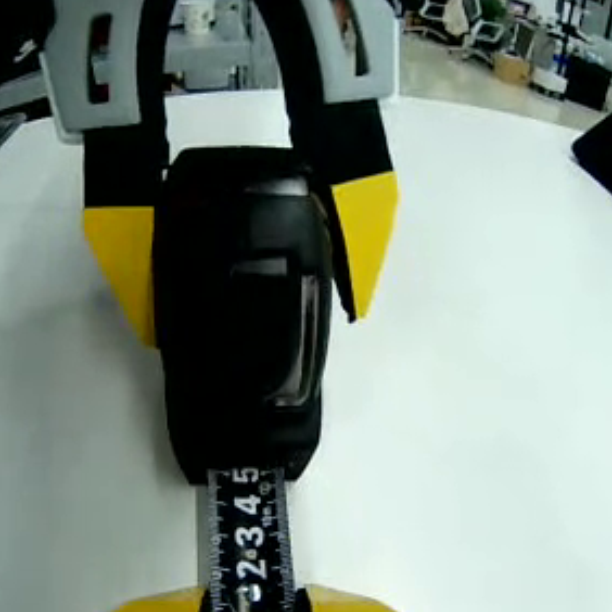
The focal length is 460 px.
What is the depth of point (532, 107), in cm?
269.6
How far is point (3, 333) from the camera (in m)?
0.195
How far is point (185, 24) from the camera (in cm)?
82.1
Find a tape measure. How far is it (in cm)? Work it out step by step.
Pixel: (250, 530)
Opposite edges: (206, 560), (289, 555)
Apparent span = sqrt((289 - 206)**2 + (560 - 555)**2) = 83 px
Real span ~ 2.3 cm
Depth = focal length * real span / apparent span = 460 * 2.3 / 83 = 12.7 cm
